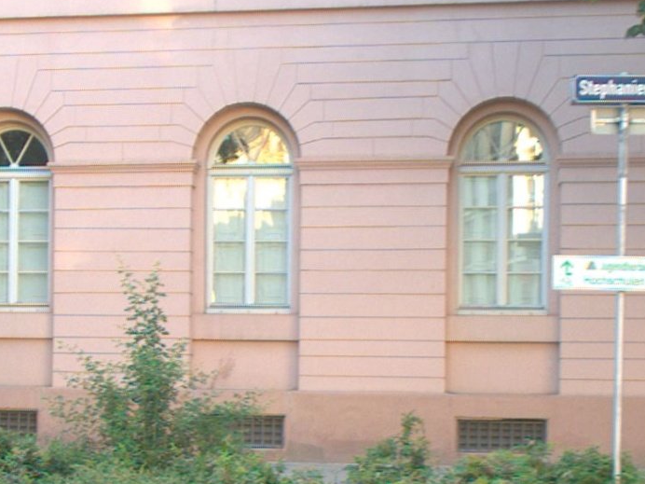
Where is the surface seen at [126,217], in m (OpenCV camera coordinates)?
(-2.41, -0.29, 18.46)

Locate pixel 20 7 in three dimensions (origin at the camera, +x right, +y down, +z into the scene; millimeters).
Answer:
(-3763, -2793, 18730)

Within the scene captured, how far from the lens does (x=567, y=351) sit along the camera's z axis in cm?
1790

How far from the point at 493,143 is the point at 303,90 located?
17.5 feet

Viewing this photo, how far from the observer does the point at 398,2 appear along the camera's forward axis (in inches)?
721

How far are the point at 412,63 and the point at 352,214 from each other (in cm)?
183

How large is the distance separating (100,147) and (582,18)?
5.92 m

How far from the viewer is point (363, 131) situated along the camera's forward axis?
1826 cm

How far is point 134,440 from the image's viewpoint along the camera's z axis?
44.7 feet

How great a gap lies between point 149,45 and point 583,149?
5328 millimetres

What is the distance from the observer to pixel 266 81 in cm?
1844

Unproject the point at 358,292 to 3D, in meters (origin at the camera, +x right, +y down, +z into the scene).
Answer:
(0.42, 0.58, 18.13)

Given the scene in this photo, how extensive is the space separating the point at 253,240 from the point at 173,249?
1.03 meters

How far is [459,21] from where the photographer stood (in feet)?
59.9

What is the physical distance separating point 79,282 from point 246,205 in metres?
2.28

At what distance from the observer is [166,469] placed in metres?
12.4

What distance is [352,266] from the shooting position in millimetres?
18137

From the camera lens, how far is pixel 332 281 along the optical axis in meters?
18.2
